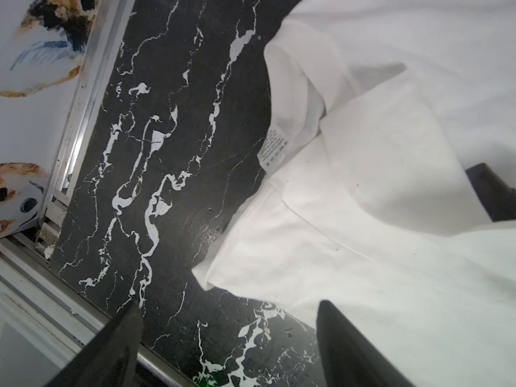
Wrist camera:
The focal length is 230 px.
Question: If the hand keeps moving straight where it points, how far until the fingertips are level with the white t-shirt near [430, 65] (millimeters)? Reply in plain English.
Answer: The along-axis distance from the fingertips to the white t-shirt near [430, 65] works out to 118 mm.

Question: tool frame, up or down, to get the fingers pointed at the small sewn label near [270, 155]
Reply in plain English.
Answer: To aim directly at the small sewn label near [270, 155], the end effector must shift, in its own frame, up.

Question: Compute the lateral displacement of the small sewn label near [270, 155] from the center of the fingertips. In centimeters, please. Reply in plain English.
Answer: For the fingers to line up with the small sewn label near [270, 155], the hand should shift 3.2 cm to the right.

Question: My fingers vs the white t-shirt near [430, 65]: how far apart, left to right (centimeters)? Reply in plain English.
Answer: Laterally, the white t-shirt near [430, 65] lies away from the gripper tips by 14.1 cm to the right.

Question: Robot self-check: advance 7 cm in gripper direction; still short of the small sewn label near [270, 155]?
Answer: yes

